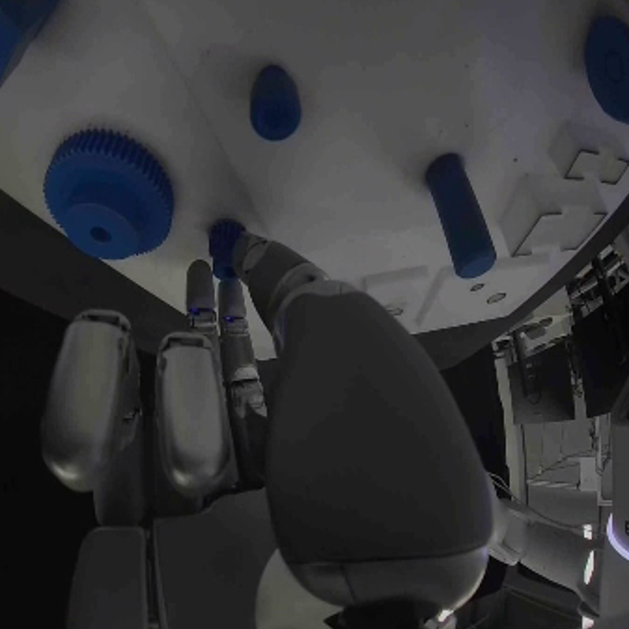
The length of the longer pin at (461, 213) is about 4.0 centimeters.
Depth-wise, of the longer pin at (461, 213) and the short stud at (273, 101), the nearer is the short stud.
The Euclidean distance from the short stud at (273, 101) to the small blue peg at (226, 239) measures 7.8 centimeters.
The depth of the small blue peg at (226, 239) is 12.3 centimeters.
